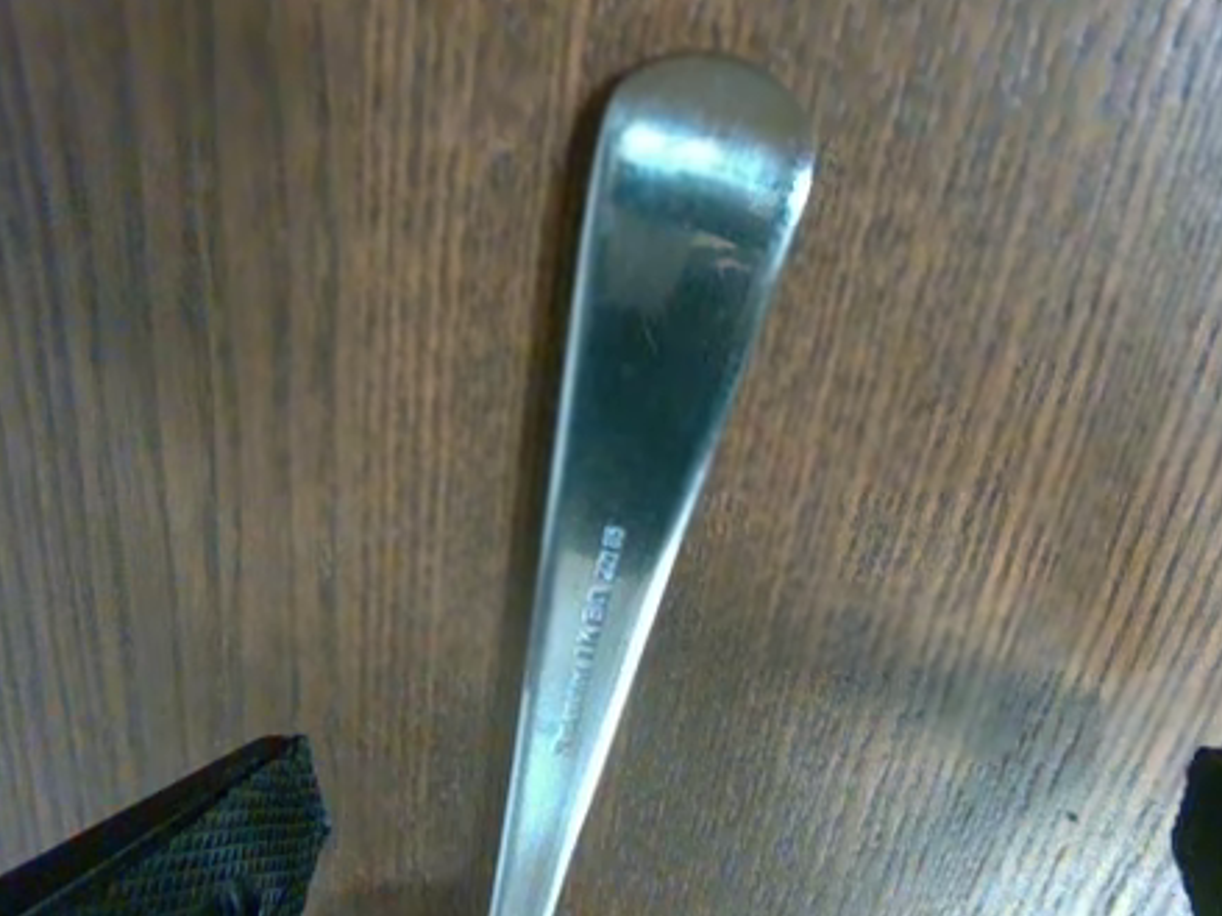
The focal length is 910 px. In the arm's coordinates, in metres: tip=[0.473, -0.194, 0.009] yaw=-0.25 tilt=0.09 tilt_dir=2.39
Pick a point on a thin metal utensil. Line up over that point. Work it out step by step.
Thin metal utensil: pixel (708, 151)
Spot straight below the gripper: (749, 704)
Error right in the image: about -0.004 m
Error up in the image: about 0.063 m
Image right, in the arm's axes = (cos(yaw), sin(yaw)) = (cos(-0.25), sin(-0.25)) = (0.969, -0.247)
Image up, in the arm's axes = (-sin(yaw), cos(yaw)) = (0.247, 0.969)
Move = error right * image right + error up * image up = -0.004 * (0.969, -0.247) + 0.063 * (0.247, 0.969) = (0.012, 0.062) m
Goal = tip + move = (0.473, -0.194) + (0.012, 0.062) = (0.485, -0.132) m
Length of the move = sqrt(0.012^2 + 0.062^2) = 0.063 m
Lined up before the move (within 0.02 m)? 0.063 >= 0.02, so no
